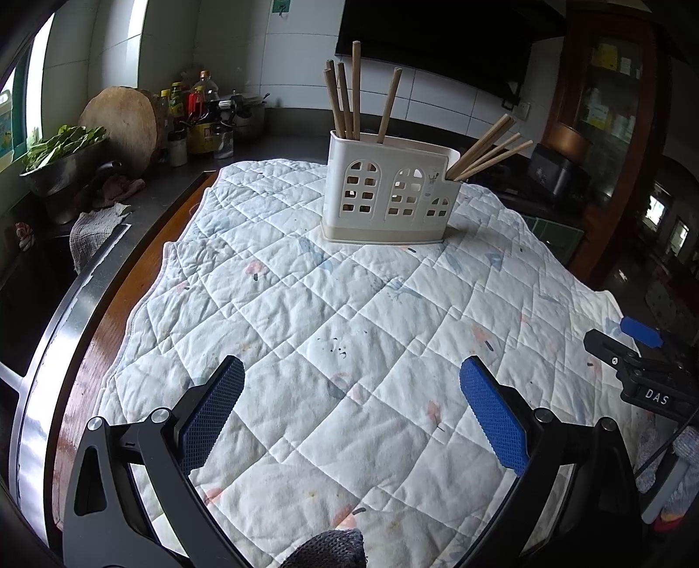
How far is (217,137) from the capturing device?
65.3 centimetres

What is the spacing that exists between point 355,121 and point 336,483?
0.330 meters

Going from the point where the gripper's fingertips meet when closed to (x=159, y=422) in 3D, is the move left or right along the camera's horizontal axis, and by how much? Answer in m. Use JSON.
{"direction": "left", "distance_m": 0.058}

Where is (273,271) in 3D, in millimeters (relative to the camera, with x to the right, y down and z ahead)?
(-92, -13, 306)

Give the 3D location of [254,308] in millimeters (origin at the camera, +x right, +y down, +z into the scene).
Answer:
(-100, 26, 260)

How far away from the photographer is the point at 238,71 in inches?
31.16

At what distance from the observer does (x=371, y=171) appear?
0.306 m

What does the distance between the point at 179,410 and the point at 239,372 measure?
1.57 inches

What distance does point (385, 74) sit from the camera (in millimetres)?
895

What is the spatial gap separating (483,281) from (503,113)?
1.232 m

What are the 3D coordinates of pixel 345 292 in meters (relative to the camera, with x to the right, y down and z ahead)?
(-0.008, 0.010, 0.295)

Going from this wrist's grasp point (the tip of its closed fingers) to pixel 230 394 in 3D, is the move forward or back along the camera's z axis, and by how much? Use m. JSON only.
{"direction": "back", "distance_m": 0.036}

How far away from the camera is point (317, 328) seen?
0.253 m

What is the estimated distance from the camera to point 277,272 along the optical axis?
306 mm

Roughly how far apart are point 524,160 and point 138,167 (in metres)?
1.724

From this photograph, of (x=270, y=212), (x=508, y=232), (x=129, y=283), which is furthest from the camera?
(x=508, y=232)

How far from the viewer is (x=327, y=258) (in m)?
0.339

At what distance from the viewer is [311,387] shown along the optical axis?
0.205m

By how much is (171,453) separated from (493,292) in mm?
379

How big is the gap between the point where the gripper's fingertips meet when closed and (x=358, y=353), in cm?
11.1

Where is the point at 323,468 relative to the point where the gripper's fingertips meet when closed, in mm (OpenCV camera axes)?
(-20, 95, 25)

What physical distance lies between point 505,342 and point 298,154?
0.760 m

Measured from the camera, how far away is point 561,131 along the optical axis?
2.522 feet

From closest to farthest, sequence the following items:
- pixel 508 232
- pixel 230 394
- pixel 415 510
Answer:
1. pixel 230 394
2. pixel 415 510
3. pixel 508 232

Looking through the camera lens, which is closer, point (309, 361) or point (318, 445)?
point (318, 445)

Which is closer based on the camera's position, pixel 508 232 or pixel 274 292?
pixel 274 292

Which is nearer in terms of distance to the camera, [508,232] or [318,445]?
[318,445]
